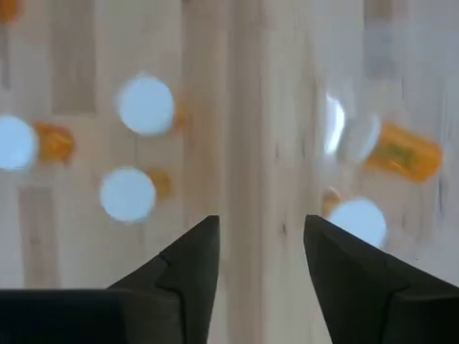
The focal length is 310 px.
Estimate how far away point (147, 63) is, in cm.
30.7
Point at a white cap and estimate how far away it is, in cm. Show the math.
Pixel: (127, 186)
Edge pixels: (99, 194), (156, 194)
Size in pixels = 156 - 99 = 57 px
Physical size ≈ 4.7 cm
Depth = focal length · physical size / size in pixels = 310 · 4.7 / 57 = 25.6 cm
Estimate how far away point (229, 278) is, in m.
0.32
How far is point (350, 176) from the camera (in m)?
0.30
